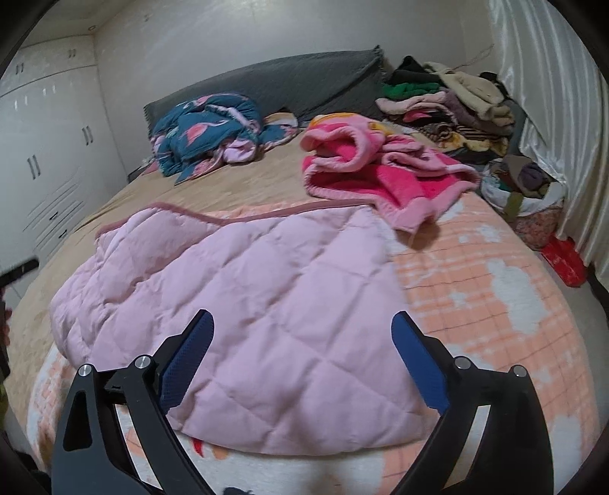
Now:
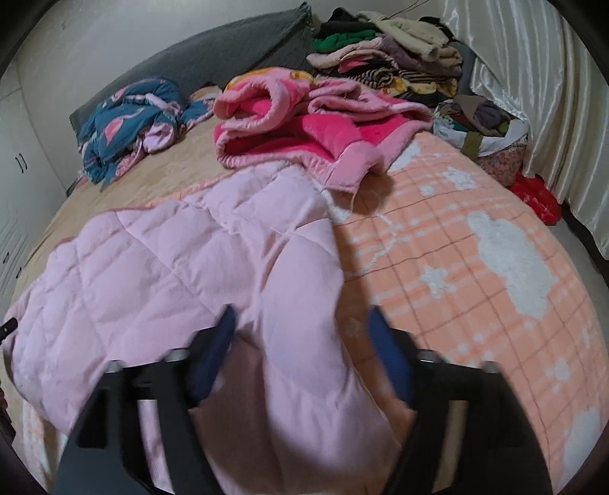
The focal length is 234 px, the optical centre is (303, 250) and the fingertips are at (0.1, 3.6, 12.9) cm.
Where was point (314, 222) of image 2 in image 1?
[380, 252]
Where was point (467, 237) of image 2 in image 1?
[485, 275]
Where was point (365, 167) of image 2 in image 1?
[422, 217]
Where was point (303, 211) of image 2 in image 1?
[373, 243]
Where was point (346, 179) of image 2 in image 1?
[409, 223]
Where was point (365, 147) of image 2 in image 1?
[424, 202]
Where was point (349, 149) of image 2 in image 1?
[413, 202]
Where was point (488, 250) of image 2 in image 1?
[498, 285]
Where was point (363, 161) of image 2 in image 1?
[422, 212]
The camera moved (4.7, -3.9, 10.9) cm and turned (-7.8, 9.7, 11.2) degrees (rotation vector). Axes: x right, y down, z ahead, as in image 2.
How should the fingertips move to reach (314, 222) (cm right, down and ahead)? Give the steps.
In image 1: (380, 252)
Lens distortion: too large to triangulate
Estimated depth: about 15.6 cm
Right of the camera = (x - centre x) * depth / focal length = (314 - 303) * 15.6 / 234 = 0.7 cm
Down from the camera = (y - centre y) * depth / focal length = (222 - 250) * 15.6 / 234 = -1.9 cm
From the fingertips = (right, down, depth) - fingertips = (0.7, -1.9, 15.6) - (0.1, 3.6, 12.9) = (0.6, -5.5, 2.7) cm
Between the fingers? no
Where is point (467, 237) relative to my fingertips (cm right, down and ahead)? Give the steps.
In image 1: (485, 275)
Lens distortion: too large to triangulate
Estimated depth: about 21.9 cm
Right of the camera: about 18.8 cm
Down from the camera: about -1.4 cm
From the fingertips = (right, down, depth) - fingertips = (18.8, -1.4, 21.9) - (0.1, 3.6, 12.9) = (18.7, -5.0, 9.0) cm
Between the fingers? no
